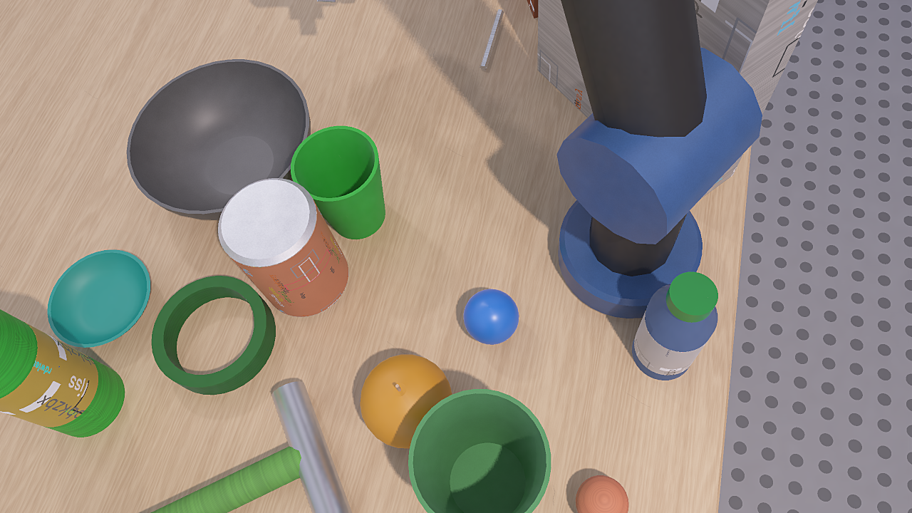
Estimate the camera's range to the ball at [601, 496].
478 millimeters
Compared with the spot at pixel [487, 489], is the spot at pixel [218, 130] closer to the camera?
no
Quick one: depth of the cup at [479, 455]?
529 millimeters
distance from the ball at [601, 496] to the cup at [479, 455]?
97 millimeters
